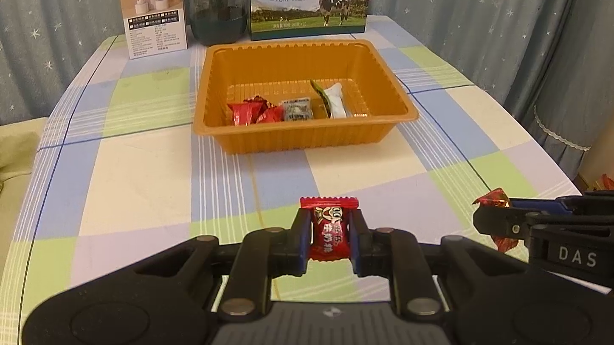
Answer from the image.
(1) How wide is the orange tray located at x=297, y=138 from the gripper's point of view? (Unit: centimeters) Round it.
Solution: 27cm
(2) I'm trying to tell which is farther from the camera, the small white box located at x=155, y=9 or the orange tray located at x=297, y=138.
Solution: the small white box
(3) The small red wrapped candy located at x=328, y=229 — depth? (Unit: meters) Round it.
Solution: 0.15m
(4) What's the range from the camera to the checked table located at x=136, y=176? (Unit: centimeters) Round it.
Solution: 35cm
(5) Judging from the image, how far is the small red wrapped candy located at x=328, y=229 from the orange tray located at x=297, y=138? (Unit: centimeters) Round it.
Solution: 25cm
